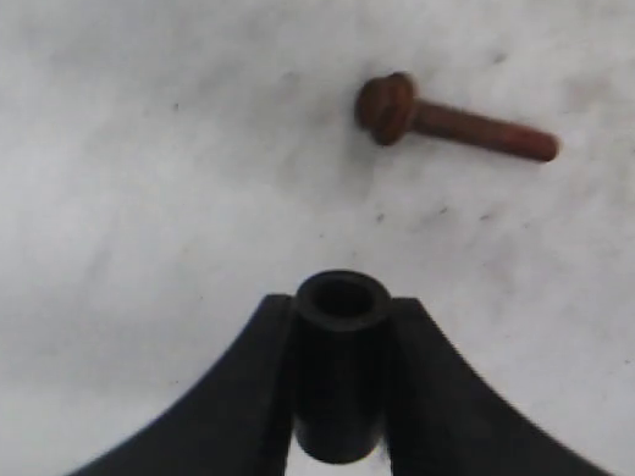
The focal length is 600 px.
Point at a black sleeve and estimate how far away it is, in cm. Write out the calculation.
Position in the image: (341, 380)
Edge pixels: (330, 463), (344, 271)
Span in pixels = √((344 - 330)² + (463 - 271)²) = 193 px
True span ≈ 3.6 cm
Depth = focal length · true span / span in pixels = 600 · 3.6 / 193 = 11.2 cm
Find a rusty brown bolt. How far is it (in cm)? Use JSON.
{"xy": [451, 125], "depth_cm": 17.6}
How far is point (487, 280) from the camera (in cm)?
20.7
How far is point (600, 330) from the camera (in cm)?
23.7
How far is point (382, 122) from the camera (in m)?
0.16
